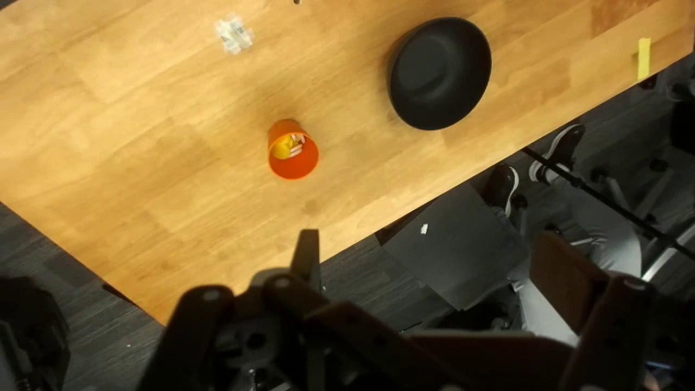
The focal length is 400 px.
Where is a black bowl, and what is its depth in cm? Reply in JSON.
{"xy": [440, 73], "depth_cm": 66.9}
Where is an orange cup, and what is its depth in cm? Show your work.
Pixel: (297, 166)
Opposite edges: (293, 119), (293, 179)
Size in pixels = 179 - 119 = 60 px
Real size ≈ 9.3 cm
Depth = focal length * real size / size in pixels = 400 * 9.3 / 60 = 62.0 cm
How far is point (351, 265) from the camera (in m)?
1.797
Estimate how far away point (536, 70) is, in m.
0.726
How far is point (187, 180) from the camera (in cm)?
65.1
